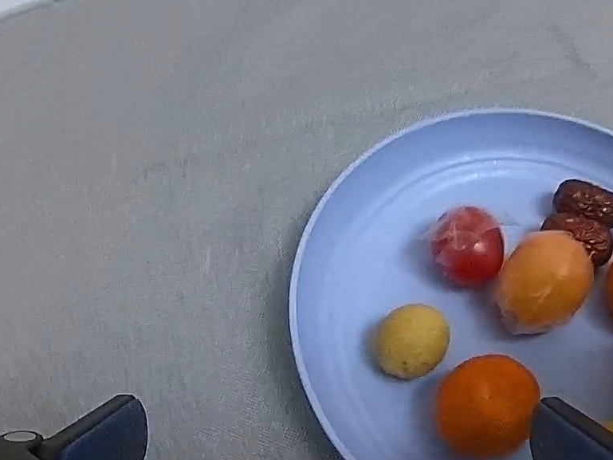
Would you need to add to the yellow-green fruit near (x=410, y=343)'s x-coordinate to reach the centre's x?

no

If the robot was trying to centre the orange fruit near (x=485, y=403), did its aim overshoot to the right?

no

